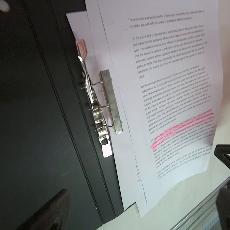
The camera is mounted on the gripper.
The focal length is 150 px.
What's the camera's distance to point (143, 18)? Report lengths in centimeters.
18.0 centimeters from the camera.

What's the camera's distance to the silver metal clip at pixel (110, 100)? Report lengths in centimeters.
16.7 centimeters from the camera.

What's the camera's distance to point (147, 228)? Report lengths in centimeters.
27.8 centimeters from the camera.

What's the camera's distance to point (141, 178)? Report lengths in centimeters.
23.9 centimeters from the camera.

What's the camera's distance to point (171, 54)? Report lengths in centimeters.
20.8 centimeters from the camera.

